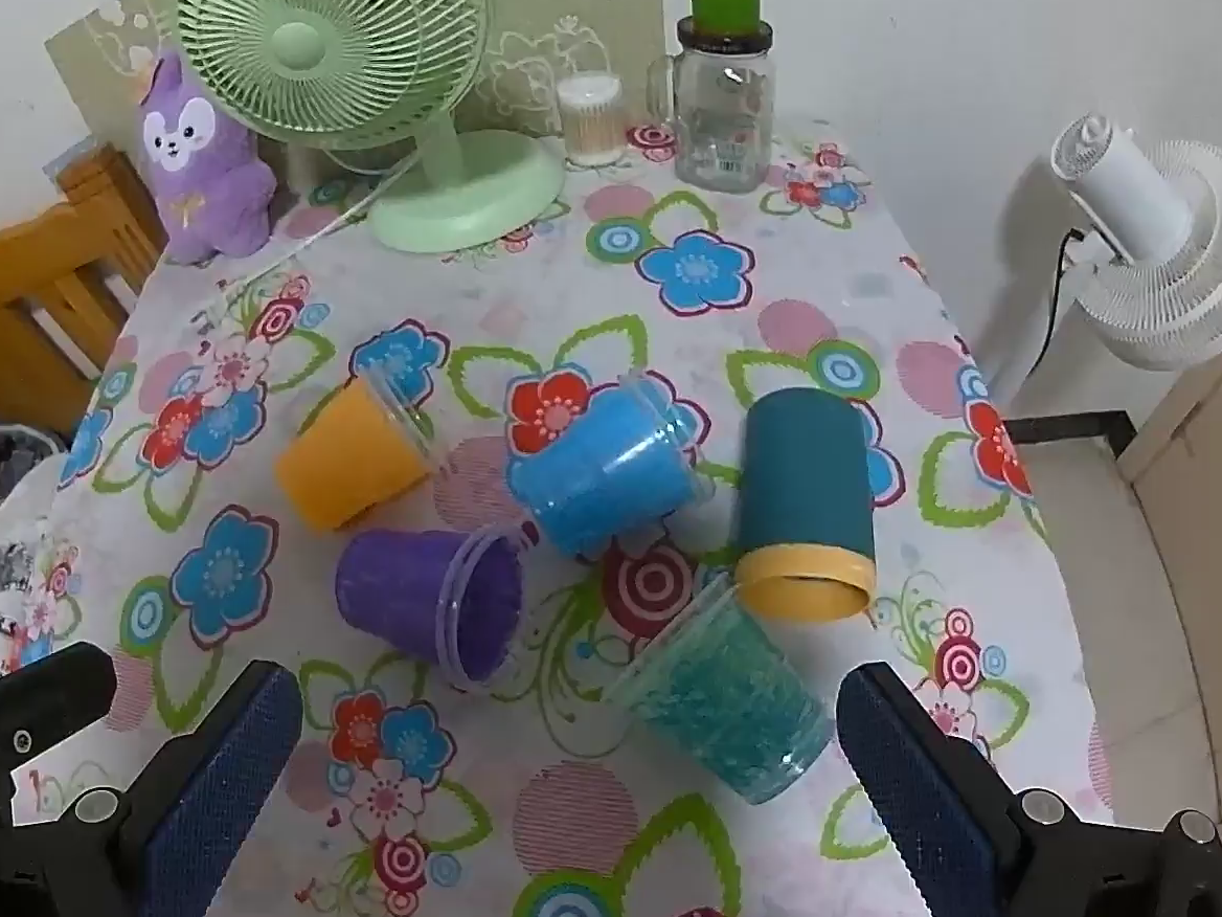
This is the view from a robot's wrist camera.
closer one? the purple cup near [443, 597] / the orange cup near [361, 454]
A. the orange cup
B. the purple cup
B.

